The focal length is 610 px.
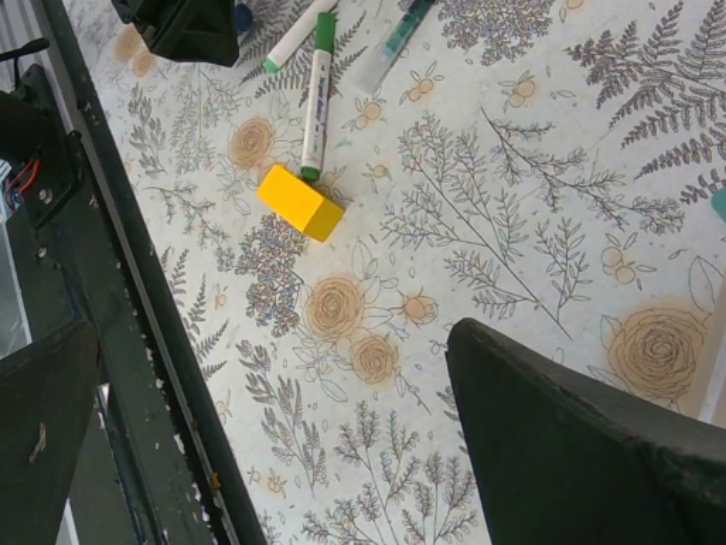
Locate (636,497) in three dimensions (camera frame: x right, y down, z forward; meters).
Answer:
(0.032, 0.027, 0.078)

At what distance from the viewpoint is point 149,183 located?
0.486 m

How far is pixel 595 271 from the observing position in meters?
0.310

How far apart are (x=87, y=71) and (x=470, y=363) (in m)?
0.573

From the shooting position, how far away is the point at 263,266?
0.407m

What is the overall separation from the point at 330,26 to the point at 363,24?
0.077ft

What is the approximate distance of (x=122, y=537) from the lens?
1.342 feet

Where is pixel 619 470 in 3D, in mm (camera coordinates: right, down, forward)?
(31, 25, 81)

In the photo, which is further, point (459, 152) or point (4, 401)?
point (459, 152)

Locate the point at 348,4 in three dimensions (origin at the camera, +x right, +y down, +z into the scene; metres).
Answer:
(-0.011, -0.187, 0.424)

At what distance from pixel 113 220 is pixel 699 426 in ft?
1.613

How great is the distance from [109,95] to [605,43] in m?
0.422

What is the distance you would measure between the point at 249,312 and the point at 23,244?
0.979 feet

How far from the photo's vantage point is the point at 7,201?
586mm

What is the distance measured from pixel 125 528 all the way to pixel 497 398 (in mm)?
378

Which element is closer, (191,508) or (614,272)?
(614,272)

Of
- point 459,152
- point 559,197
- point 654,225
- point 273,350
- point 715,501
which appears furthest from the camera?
point 273,350

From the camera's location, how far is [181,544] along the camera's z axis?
1.266 ft

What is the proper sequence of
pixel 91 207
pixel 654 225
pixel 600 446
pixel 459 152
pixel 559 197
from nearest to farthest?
pixel 600 446 → pixel 654 225 → pixel 559 197 → pixel 459 152 → pixel 91 207

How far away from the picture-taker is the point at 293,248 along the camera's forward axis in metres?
0.399

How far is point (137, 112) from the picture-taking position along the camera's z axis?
51.6 centimetres

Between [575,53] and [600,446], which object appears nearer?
[600,446]

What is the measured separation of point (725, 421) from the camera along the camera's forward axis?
0.271 metres
